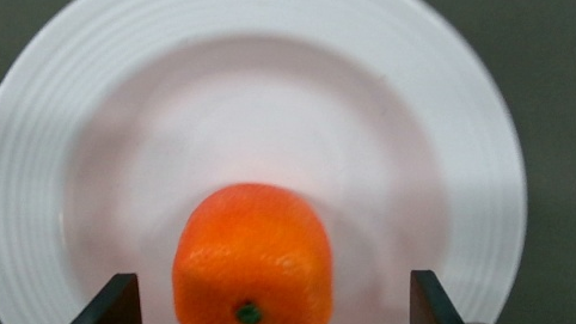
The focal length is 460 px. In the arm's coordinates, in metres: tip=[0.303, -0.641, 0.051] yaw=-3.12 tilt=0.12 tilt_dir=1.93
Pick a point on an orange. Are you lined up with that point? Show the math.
Orange: at (253, 274)
Spot straight below the gripper: (276, 302)
Gap right in the picture ≈ -0.007 m
Gap up in the picture ≈ 0.014 m
Picture right, in the arm's axes = (cos(yaw), sin(yaw)) = (cos(-3.12), sin(-3.12)) = (-1.000, -0.022)
Picture up, in the arm's axes = (-sin(yaw), cos(yaw)) = (0.022, -1.000)
Move = gap right × picture right + gap up × picture up = -0.007 × (-1.000, -0.022) + 0.014 × (0.022, -1.000) = (0.007, -0.014) m
New position = tip + move = (0.303, -0.641) + (0.007, -0.014) = (0.310, -0.655) m
Distance to move = √(0.007² + (-0.014)²) = 0.016 m
Lined up (within 0.02 m)? 0.016 < 0.02, so yes
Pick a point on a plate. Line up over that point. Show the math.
Plate: at (249, 2)
Spot straight below the gripper: (276, 302)
Gap right in the picture ≈ -0.007 m
Gap up in the picture ≈ 0.105 m
Picture right, in the arm's axes = (cos(yaw), sin(yaw)) = (cos(-3.12), sin(-3.12)) = (-1.000, -0.022)
Picture up, in the arm's axes = (-sin(yaw), cos(yaw)) = (0.022, -1.000)
Move = gap right × picture right + gap up × picture up = -0.007 × (-1.000, -0.022) + 0.105 × (0.022, -1.000) = (0.009, -0.105) m
New position = tip + move = (0.303, -0.641) + (0.009, -0.105) = (0.312, -0.746) m
Distance to move = √(0.009² + (-0.105)²) = 0.105 m
Lined up before moving (within 0.02 m)? 0.105 ≥ 0.02, so no
